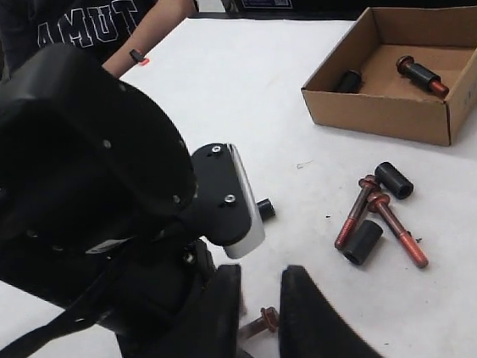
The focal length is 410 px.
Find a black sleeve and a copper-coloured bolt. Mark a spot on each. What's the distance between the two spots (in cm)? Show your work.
Black sleeve: pixel (16, 31), depth ≈ 96.6 cm
Copper-coloured bolt: pixel (378, 199), depth ≈ 35.8 cm
Gap in the image plane ≈ 75.4 cm
Depth gap = 96.6 − 35.8 = 60.8 cm
Straight-line distance = √(gap in the image plane² + depth gap²) = √(75.4² + 60.8²) = 96.9 cm
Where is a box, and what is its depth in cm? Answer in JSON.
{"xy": [459, 42], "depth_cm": 46.1}
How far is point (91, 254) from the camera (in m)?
0.178
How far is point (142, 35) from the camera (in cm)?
88.2
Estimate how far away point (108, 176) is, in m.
0.140
